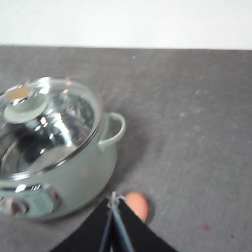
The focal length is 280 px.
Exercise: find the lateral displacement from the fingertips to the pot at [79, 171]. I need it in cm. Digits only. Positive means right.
-5.3
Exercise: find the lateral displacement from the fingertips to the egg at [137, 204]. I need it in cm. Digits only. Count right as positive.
3.5
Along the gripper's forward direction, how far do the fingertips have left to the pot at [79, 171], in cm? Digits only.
26.3
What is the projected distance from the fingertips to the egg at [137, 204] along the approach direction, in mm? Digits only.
262
